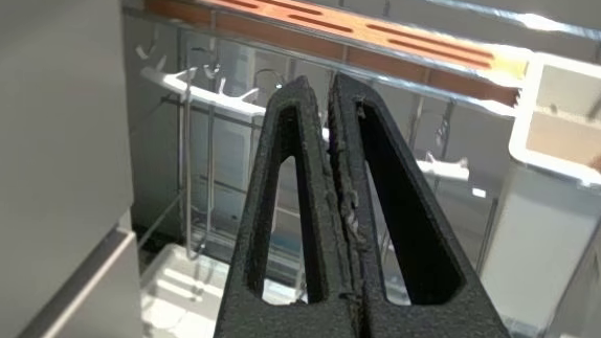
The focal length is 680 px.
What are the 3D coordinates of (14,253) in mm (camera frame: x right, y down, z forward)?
(-186, 54, 436)

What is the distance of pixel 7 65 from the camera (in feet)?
1.208

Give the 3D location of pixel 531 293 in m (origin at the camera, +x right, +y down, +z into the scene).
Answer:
(0.172, 0.093, 0.535)

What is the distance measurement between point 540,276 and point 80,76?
1.182 ft

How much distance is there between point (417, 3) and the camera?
0.792 meters

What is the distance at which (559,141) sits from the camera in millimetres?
516

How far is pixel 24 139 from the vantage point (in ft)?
1.333

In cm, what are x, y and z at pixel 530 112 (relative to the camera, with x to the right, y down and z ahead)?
(16.4, -4.2, 50.1)

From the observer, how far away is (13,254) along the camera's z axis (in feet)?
1.423

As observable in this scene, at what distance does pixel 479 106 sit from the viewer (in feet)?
1.829

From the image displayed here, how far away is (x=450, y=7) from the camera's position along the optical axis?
782 mm

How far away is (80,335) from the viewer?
566 mm

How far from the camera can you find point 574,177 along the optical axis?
45.7 centimetres
